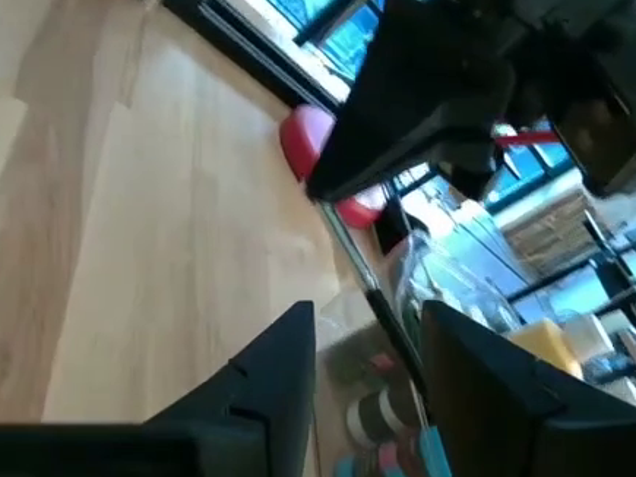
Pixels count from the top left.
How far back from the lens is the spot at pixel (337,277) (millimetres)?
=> Seen from the camera, the spot at pixel (337,277) lies at a depth of 430 millimetres.
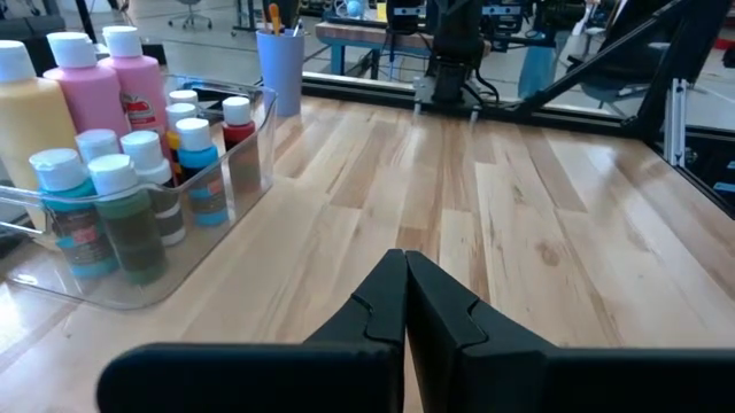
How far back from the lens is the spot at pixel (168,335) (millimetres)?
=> Seen from the camera, the spot at pixel (168,335) lies at a depth of 260 millimetres.
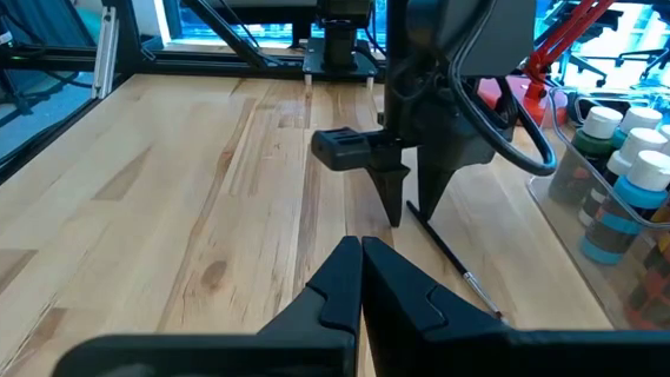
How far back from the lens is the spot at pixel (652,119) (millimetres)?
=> Seen from the camera, the spot at pixel (652,119) lies at a depth of 355 millimetres.
